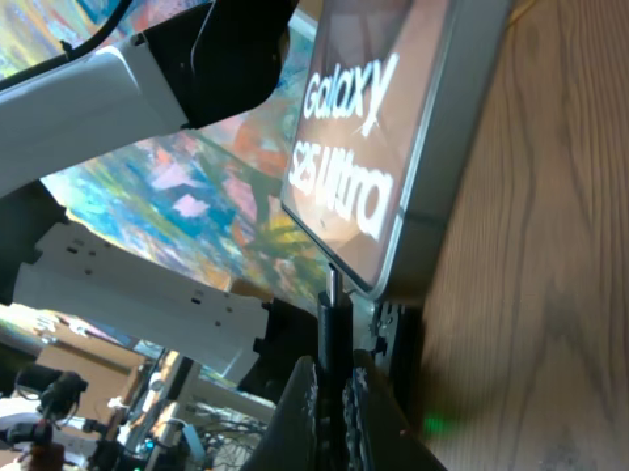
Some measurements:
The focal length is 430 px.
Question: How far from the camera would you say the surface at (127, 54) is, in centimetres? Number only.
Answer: 22.4

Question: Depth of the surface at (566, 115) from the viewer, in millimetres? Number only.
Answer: 422

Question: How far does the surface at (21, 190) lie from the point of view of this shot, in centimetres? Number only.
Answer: 32.6

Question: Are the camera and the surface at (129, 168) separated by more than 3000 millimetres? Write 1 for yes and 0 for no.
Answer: 0

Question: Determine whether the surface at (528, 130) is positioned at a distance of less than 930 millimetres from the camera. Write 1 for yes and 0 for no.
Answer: 1

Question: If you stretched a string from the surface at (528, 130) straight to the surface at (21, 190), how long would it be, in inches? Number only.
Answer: 19.3

